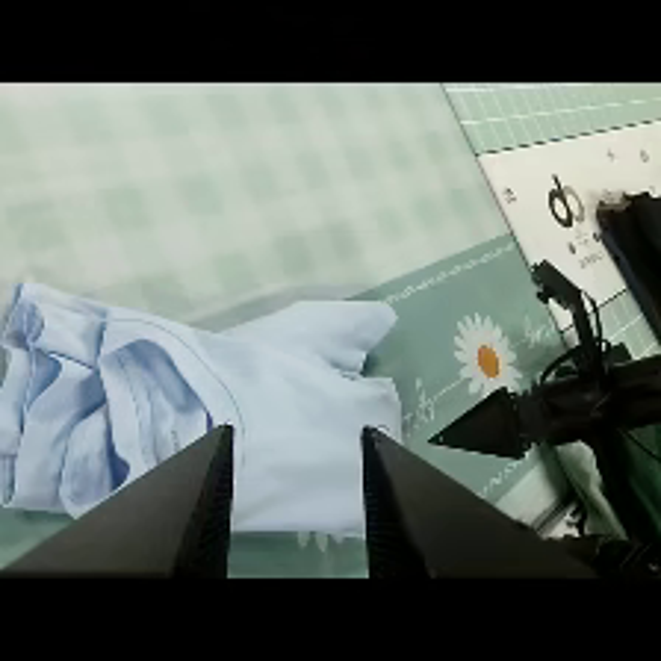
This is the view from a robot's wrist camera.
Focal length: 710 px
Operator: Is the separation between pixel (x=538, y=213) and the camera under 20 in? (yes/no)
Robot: No
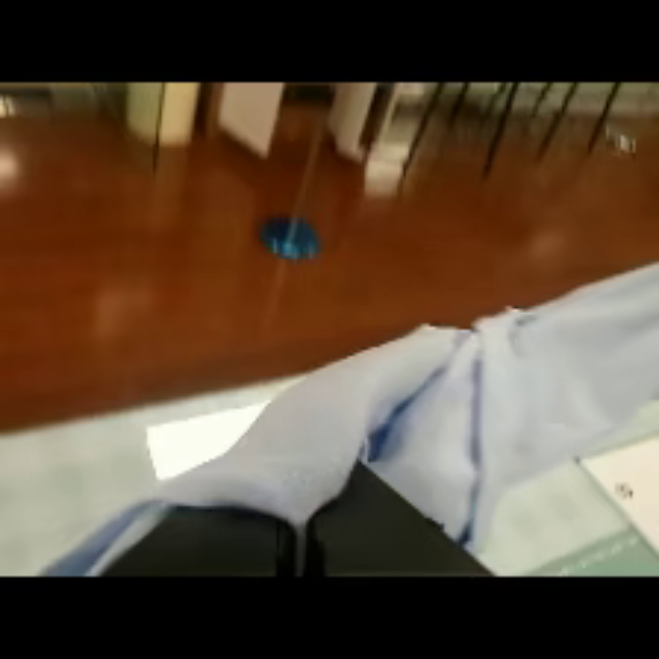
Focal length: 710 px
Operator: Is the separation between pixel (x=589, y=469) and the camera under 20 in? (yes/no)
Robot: No
